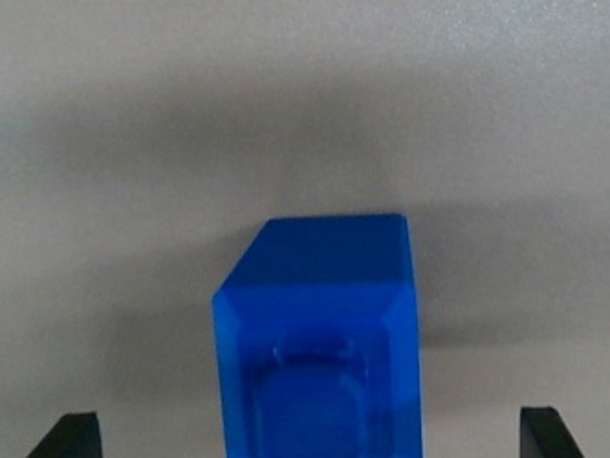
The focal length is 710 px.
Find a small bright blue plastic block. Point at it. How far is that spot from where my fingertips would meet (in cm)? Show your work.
Where the fingertips would meet: at (317, 405), depth ≈ 15.5 cm
Small bright blue plastic block: at (314, 306), depth ≈ 15.7 cm
Forward = object depth - fingertip depth = 15.7 - 15.5 = 0.2 cm
Right of the fingertips ≈ -0.1 cm
Down from the fingertips ≈ -2.1 cm
Total distance = √(forward² + right² + down²) = √(0.2² + (-0.1)² + (-2.1)²) = 2.1 cm
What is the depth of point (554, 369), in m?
0.227
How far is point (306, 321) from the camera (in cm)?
15.7
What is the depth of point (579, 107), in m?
0.215
